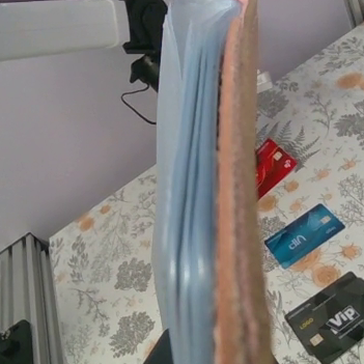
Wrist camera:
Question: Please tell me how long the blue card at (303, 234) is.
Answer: 8.6 cm, roughly.

